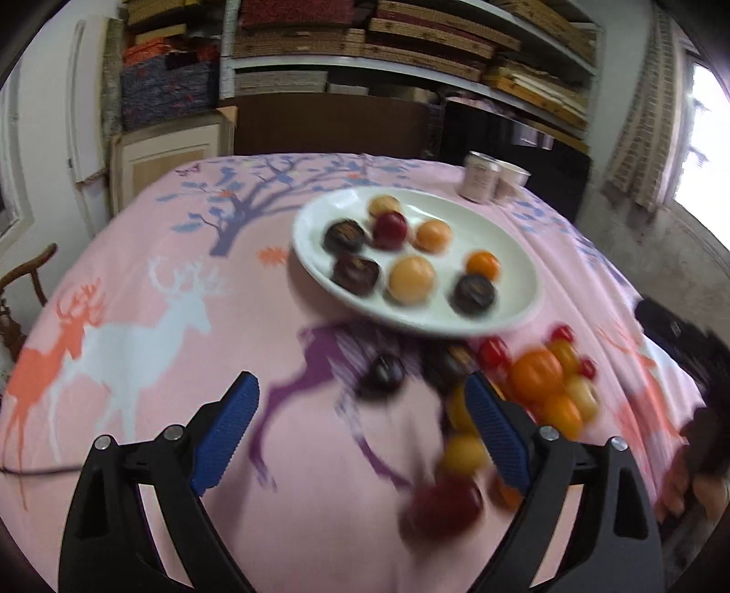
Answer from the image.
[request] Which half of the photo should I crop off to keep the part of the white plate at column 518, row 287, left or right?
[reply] left
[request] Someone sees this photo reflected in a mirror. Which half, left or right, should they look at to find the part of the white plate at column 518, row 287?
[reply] left
